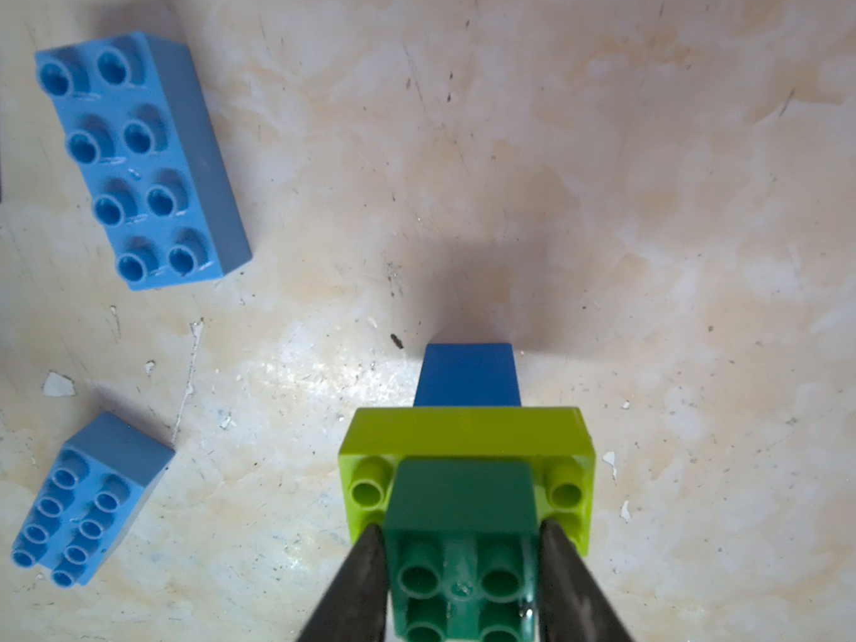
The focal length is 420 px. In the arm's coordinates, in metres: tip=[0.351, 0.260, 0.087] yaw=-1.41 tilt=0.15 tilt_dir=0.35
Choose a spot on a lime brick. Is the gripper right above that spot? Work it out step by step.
Lime brick: pixel (459, 430)
Going straight down, the gripper lands at: (462, 547)
Gap right in the picture ≈ -0.002 m
Gap up in the picture ≈ 0.022 m
Picture right, in the arm's axes = (cos(yaw), sin(yaw)) = (cos(-1.41), sin(-1.41)) = (0.160, -0.987)
Picture up, in the arm's axes = (-sin(yaw), cos(yaw)) = (0.987, 0.160)
Move = gap right · picture right + gap up · picture up = -0.002 · (0.160, -0.987) + 0.022 · (0.987, 0.160) = (0.021, 0.005) m
Target = tip + move = (0.351, 0.260) + (0.021, 0.005) = (0.372, 0.265) m
Distance to move = √(0.021² + 0.005²) = 0.022 m
Lined up (within 0.02 m)? 0.022 ≥ 0.02, so no
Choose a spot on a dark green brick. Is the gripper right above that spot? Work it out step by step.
Dark green brick: pixel (461, 587)
Going straight down, the gripper lands at: (462, 547)
Gap right in the picture ≈ -0.001 m
Gap up in the picture ≈ 0.003 m
Picture right, in the arm's axes = (cos(yaw), sin(yaw)) = (cos(-1.41), sin(-1.41)) = (0.160, -0.987)
Picture up, in the arm's axes = (-sin(yaw), cos(yaw)) = (0.987, 0.160)
Move = gap right · picture right + gap up · picture up = -0.001 · (0.160, -0.987) + 0.003 · (0.987, 0.160) = (0.003, 0.001) m
Target = tip + move = (0.351, 0.260) + (0.003, 0.001) = (0.354, 0.261) m
Distance to move = √(0.003² + 0.001²) = 0.003 m
Lined up (within 0.02 m)? 0.003 < 0.02, so yes
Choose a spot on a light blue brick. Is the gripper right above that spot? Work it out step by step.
Light blue brick: pixel (143, 155)
Going straight down, the gripper lands at: (462, 547)
Gap right in the picture ≈ -0.090 m
Gap up in the picture ≈ 0.077 m
Picture right, in the arm's axes = (cos(yaw), sin(yaw)) = (cos(-1.41), sin(-1.41)) = (0.160, -0.987)
Picture up, in the arm's axes = (-sin(yaw), cos(yaw)) = (0.987, 0.160)
Move = gap right · picture right + gap up · picture up = -0.090 · (0.160, -0.987) + 0.077 · (0.987, 0.160) = (0.062, 0.101) m
Target = tip + move = (0.351, 0.260) + (0.062, 0.101) = (0.413, 0.361) m
Distance to move = √(0.062² + 0.101²) = 0.119 m
Lined up (within 0.02 m)? 0.119 ≥ 0.02, so no
